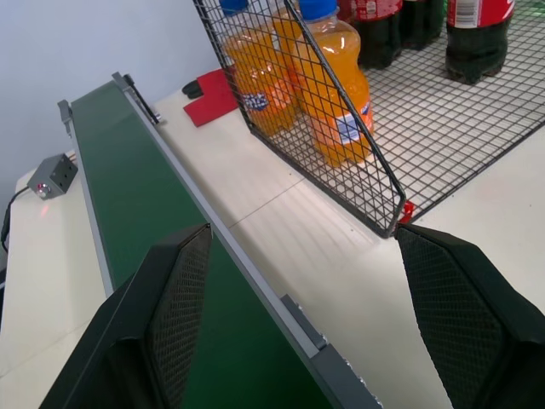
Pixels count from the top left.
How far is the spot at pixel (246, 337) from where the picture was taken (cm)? About 17.6 centimetres.
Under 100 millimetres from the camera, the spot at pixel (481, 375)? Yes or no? yes
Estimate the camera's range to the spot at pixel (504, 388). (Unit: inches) It's 2.4 inches away.
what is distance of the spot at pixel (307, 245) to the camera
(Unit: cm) It's roughly 30.0 centimetres from the lens.
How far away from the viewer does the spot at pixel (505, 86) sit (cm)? About 36.2 centimetres.
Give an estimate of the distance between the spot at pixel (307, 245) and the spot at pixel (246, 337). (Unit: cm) Straight line: 13.6 centimetres.
